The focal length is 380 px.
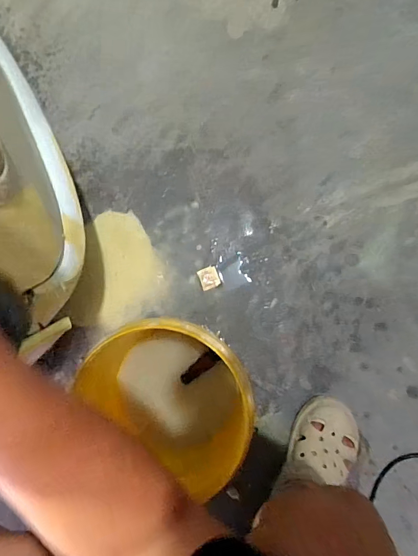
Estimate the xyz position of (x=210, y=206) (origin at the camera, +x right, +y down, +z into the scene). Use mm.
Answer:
(3, -150, 794)

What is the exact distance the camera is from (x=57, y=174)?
1.896ft

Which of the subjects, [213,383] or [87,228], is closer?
[213,383]

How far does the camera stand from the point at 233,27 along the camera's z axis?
809 mm

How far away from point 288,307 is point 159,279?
27.5 cm

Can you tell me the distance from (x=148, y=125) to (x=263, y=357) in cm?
54.4

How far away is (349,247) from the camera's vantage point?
0.78 metres

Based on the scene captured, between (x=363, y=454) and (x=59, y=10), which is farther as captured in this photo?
(x=59, y=10)

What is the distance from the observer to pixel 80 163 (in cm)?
81.3

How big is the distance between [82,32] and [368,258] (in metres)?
0.78

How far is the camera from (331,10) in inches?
30.46

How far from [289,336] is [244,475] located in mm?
290

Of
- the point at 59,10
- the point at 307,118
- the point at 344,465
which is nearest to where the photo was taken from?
the point at 344,465

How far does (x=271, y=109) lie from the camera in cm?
77.7

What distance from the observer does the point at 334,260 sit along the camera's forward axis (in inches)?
30.36

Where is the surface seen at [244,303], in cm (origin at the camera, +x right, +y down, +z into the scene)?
(7.2, 5.2, 78.0)

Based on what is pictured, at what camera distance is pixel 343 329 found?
2.534ft

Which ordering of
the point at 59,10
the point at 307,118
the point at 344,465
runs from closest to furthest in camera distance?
the point at 344,465
the point at 307,118
the point at 59,10

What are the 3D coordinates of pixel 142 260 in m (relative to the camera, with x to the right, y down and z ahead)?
(-0.139, -0.036, 0.797)

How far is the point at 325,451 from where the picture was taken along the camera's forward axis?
2.247ft

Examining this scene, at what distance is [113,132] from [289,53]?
407mm

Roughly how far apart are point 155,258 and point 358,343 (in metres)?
0.45
